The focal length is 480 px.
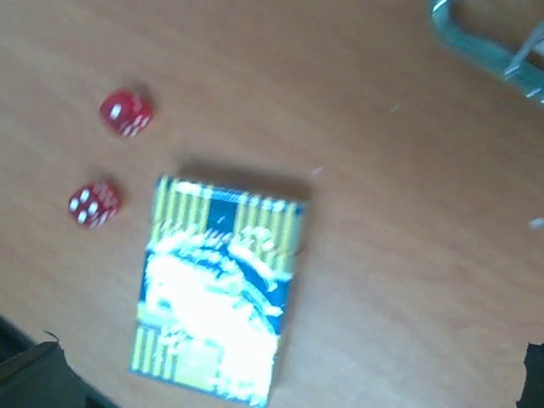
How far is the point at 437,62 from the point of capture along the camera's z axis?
0.194 m

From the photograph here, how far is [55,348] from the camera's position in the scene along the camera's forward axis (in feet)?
0.304

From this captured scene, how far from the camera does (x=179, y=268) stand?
20.6 cm

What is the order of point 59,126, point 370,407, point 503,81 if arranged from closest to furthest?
point 503,81 < point 370,407 < point 59,126

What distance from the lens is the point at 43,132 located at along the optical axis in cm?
23.8

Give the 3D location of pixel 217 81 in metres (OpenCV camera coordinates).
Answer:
(-0.025, -0.056, 0.216)

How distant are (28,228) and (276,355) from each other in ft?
0.466

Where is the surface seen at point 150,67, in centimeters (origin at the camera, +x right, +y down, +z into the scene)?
(-5.6, -6.4, 22.3)

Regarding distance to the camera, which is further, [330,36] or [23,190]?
[23,190]

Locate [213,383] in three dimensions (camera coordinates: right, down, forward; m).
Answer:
(-0.025, 0.078, 0.207)

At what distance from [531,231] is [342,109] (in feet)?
0.309

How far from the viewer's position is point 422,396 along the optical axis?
0.207 metres

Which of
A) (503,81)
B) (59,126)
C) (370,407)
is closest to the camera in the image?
(503,81)

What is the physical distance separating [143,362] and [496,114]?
0.607 ft

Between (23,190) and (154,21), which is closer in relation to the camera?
(154,21)

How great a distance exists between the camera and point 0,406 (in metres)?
0.075

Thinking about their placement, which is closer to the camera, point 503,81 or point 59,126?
point 503,81

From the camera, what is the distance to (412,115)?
0.651ft

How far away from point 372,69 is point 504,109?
0.187ft

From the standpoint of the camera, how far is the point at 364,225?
20.7cm

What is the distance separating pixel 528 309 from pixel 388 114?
3.99 inches

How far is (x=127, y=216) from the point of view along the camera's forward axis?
232 millimetres
